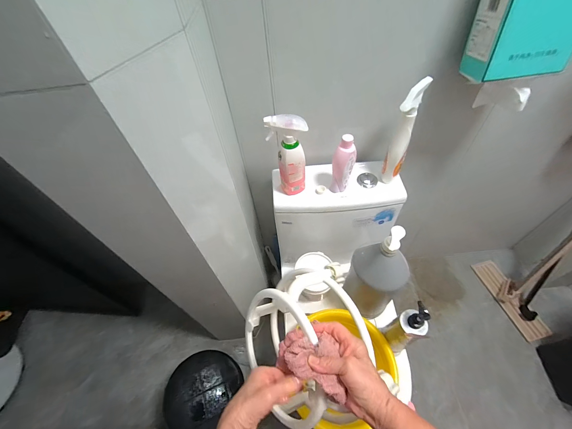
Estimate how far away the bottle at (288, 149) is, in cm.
66.5
